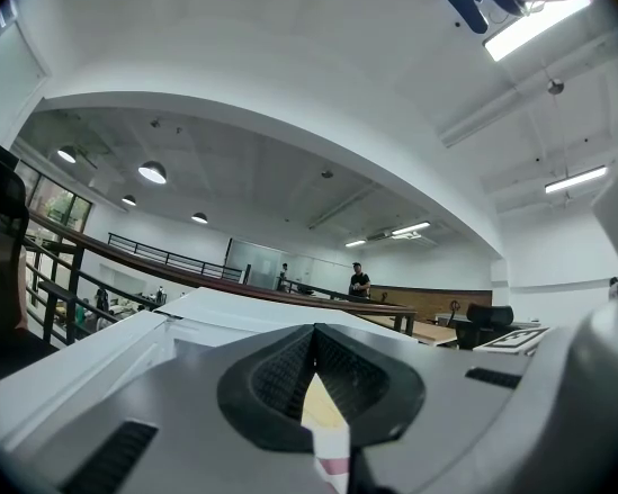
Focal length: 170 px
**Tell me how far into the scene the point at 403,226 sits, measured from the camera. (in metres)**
Approximately 4.19 m

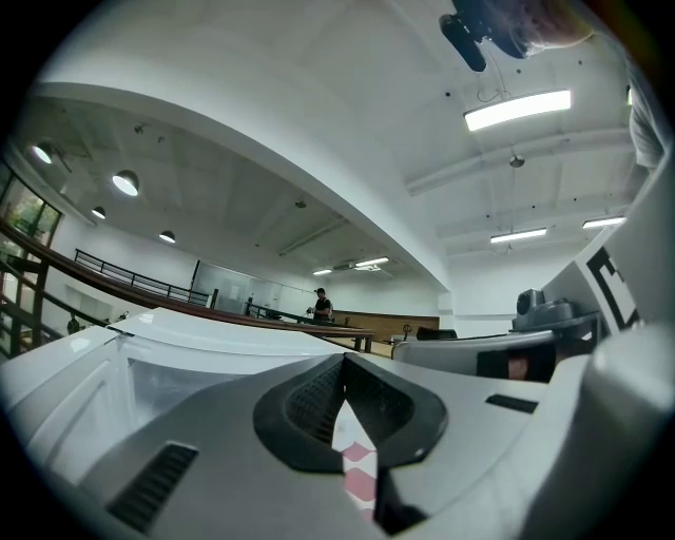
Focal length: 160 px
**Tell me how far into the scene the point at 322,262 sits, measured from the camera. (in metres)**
Approximately 6.06 m

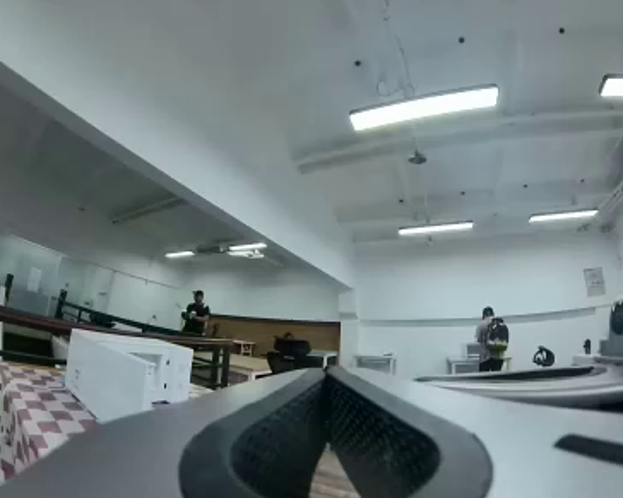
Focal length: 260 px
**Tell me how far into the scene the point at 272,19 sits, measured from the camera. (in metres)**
Approximately 1.90 m

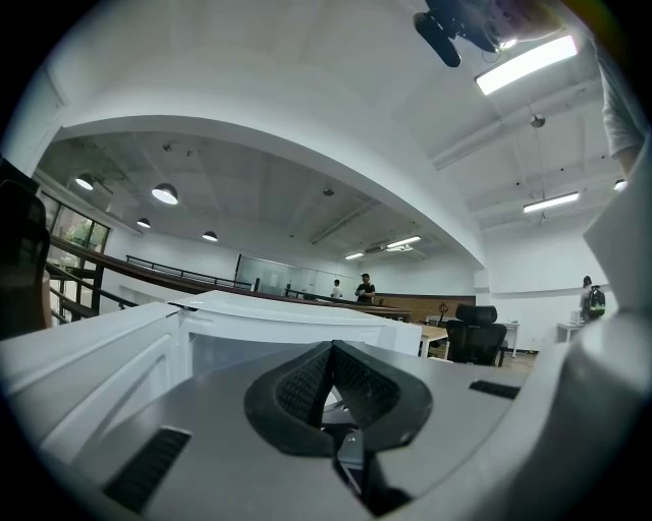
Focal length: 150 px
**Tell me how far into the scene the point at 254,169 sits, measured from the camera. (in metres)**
Approximately 2.93 m

